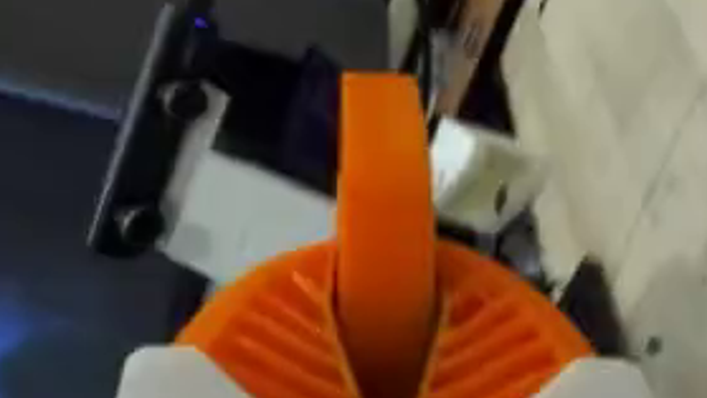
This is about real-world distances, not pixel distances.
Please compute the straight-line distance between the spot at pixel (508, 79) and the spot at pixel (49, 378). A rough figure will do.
2301 millimeters

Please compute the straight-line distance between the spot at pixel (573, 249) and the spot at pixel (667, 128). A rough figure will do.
134 millimeters

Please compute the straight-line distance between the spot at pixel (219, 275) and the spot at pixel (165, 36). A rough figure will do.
111 millimeters

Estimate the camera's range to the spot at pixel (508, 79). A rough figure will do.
973 millimeters

